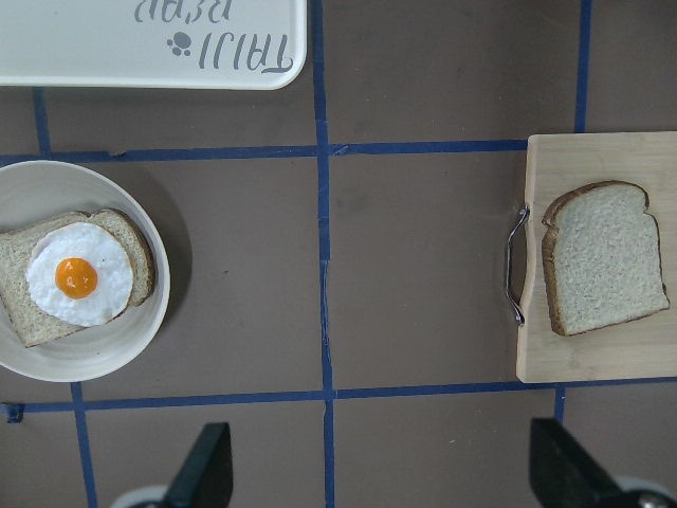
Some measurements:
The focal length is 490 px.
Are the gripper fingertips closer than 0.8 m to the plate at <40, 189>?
Yes
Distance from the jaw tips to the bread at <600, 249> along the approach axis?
0.293 m
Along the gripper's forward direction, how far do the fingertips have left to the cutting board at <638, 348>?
0.316 m
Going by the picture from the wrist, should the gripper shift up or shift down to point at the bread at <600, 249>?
Up
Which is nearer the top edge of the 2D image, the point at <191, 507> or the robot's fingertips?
The robot's fingertips
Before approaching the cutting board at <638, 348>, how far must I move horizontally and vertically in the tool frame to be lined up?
Right by 0.279 m, then down by 0.070 m
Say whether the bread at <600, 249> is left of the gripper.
No
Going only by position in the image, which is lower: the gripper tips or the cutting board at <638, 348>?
The gripper tips
